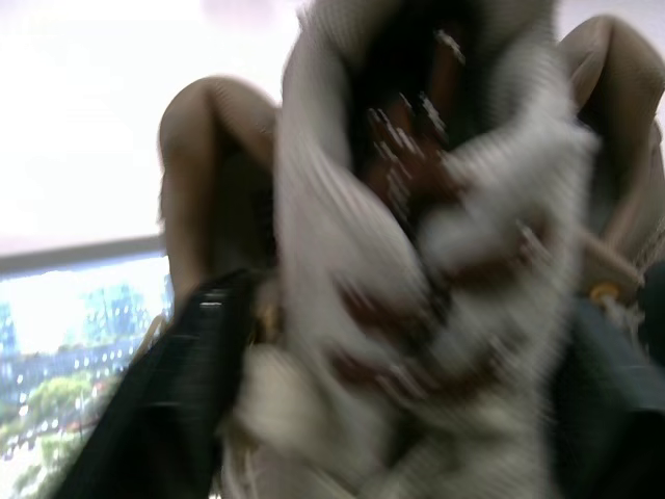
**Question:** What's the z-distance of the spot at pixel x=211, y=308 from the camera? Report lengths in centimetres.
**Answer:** 7.7cm

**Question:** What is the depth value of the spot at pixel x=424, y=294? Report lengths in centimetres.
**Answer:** 6.1cm

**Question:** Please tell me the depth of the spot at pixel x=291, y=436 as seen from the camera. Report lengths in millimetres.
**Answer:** 71mm

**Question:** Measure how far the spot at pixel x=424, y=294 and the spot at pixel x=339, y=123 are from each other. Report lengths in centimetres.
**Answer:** 3.0cm

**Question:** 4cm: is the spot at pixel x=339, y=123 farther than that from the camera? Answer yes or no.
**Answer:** yes

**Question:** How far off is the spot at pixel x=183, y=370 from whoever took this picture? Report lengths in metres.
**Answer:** 0.066m

